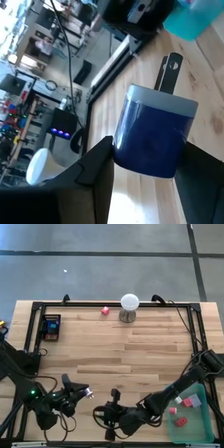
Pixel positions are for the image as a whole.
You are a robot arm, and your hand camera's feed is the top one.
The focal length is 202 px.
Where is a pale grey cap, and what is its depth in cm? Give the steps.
Location: (162, 100)
Endpoints: (128, 92), (196, 110)
Span in the image = √((196 − 128)² + (110 − 92)²) = 70 px
Actual span ≈ 2.8 cm
Distance from the camera = focal length × actual span ÷ span in the image = 202 × 2.8 ÷ 70 = 8.1 cm
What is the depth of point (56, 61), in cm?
454.8
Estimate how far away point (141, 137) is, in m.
0.08
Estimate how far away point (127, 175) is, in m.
0.46
